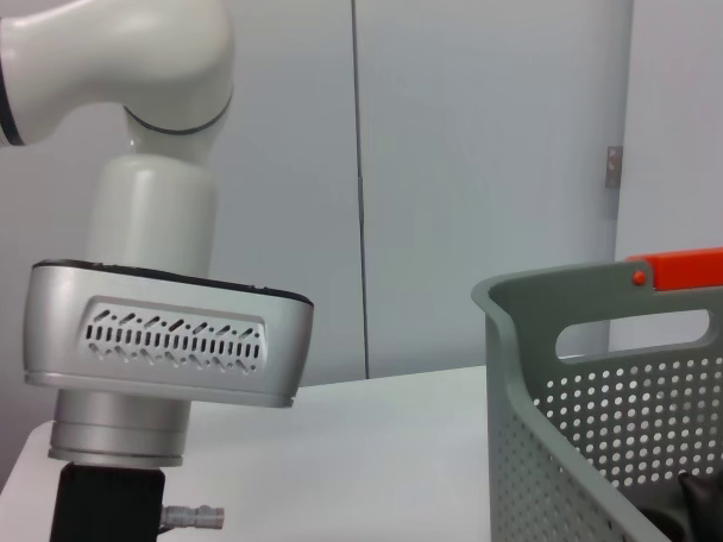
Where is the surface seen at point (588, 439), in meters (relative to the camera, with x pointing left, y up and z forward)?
(-0.148, -0.110, 0.474)

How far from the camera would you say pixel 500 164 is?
73.2 cm

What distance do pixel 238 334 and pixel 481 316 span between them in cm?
50.4

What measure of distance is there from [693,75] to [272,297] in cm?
48.7

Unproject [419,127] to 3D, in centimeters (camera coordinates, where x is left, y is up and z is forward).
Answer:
(-5.6, 14.0, 70.5)

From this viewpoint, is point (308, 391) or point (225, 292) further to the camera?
point (308, 391)

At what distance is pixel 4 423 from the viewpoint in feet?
2.369

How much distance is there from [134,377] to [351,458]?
0.330 metres

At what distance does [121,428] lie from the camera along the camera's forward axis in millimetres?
322

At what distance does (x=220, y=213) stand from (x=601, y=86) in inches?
15.66

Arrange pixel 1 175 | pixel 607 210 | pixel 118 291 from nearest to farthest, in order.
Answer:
pixel 118 291 → pixel 1 175 → pixel 607 210

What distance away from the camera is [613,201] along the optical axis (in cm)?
76.6

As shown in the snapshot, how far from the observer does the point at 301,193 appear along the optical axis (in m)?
0.705

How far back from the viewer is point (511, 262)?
770 millimetres

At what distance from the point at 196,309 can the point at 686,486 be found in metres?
0.352

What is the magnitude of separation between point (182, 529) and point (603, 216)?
520 mm

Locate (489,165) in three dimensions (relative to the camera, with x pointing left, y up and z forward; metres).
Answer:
(-0.130, 0.107, 0.730)

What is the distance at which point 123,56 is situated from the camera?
0.329 metres

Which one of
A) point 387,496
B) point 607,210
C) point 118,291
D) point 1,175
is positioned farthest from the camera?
point 607,210

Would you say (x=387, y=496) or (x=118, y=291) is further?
(x=387, y=496)

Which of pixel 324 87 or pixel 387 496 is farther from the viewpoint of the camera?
pixel 324 87

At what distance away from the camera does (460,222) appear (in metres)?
0.745

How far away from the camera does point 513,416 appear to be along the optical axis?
1.220ft
